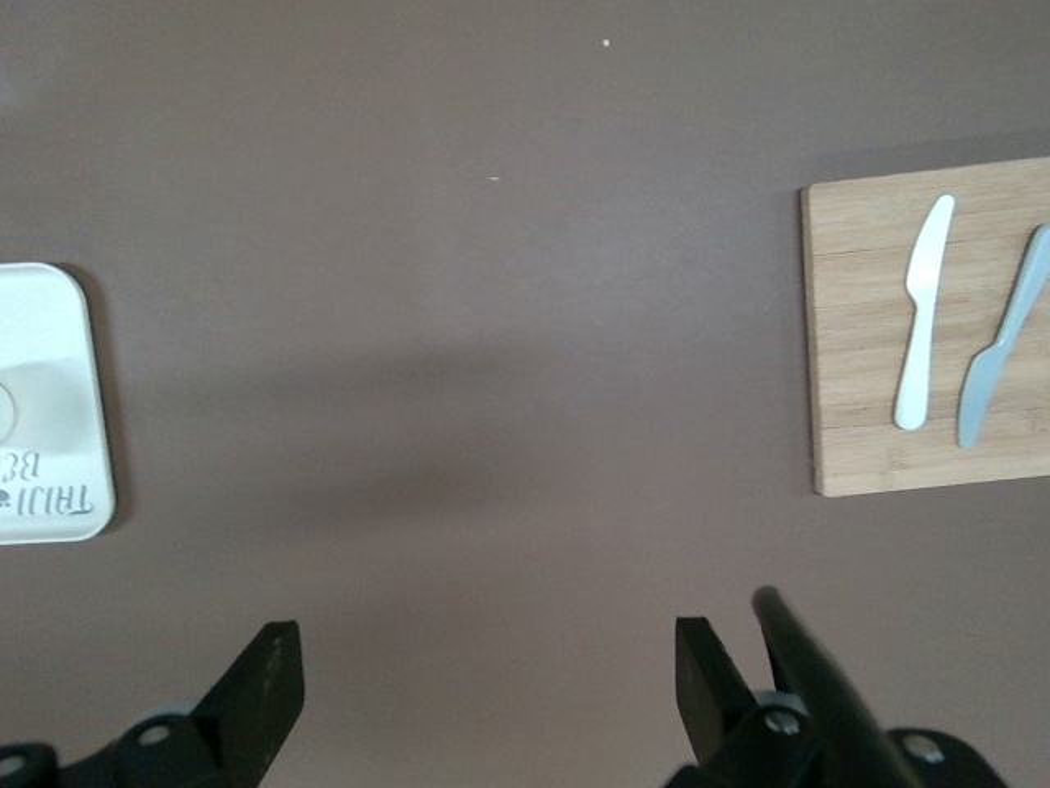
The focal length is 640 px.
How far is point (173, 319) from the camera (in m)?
0.490
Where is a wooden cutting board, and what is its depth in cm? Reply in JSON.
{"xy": [862, 222], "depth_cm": 46.0}
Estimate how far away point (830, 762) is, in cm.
9.8
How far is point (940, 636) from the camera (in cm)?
52.1
